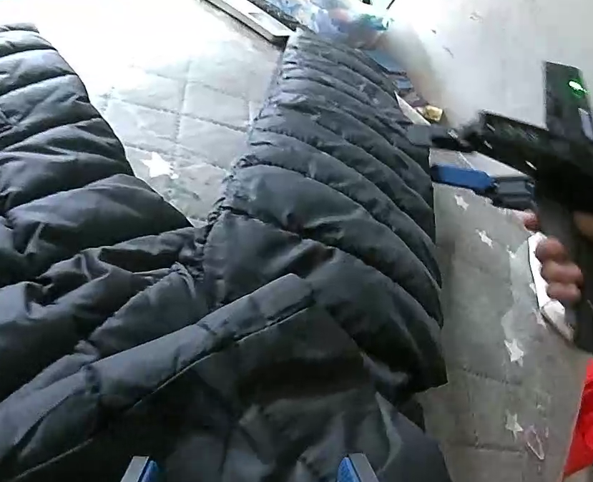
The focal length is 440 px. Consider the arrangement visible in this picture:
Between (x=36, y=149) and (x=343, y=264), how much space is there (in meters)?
0.177

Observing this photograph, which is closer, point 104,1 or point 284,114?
point 284,114

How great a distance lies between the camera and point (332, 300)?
197 mm

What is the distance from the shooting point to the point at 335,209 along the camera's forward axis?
0.780ft

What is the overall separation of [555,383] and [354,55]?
0.451 m

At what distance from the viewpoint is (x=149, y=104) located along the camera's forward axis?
1.092 feet

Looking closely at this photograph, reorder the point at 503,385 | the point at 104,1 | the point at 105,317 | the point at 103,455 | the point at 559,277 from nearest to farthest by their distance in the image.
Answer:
the point at 103,455
the point at 105,317
the point at 559,277
the point at 503,385
the point at 104,1

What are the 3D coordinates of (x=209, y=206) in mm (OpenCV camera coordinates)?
(-56, -23, 282)

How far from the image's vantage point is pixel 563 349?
40.4 centimetres

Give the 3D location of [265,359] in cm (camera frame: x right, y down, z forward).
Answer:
(-1.1, 4.2, 15.2)

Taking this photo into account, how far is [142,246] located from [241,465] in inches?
4.43

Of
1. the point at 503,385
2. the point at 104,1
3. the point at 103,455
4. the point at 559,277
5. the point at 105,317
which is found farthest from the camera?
the point at 104,1

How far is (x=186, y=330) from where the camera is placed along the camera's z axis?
0.493 ft

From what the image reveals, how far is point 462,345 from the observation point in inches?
12.62

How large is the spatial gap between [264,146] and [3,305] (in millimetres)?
175

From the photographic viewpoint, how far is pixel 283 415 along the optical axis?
147mm

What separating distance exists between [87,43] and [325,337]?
0.372 m

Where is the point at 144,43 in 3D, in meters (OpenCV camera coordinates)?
(-0.148, -0.214, 0.408)

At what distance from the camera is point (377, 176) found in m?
0.301

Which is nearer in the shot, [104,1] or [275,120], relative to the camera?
[275,120]

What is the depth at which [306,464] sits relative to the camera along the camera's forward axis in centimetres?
13.9

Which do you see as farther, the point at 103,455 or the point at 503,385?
the point at 503,385

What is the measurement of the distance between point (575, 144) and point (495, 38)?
1.373 m
